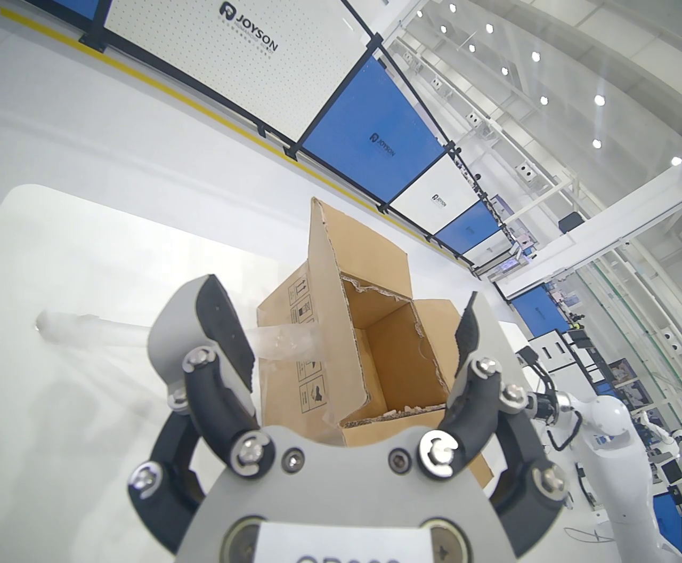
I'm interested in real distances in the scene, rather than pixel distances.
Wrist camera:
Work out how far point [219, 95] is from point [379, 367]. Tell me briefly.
It comes to 7.3 ft.

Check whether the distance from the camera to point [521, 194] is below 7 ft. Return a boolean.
False

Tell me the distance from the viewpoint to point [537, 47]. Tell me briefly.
About 14.2 ft from the camera.

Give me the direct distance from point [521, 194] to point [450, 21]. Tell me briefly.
My estimate is 13.4 ft.

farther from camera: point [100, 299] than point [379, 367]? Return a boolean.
False

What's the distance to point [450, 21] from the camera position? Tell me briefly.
It's about 16.7 ft away.

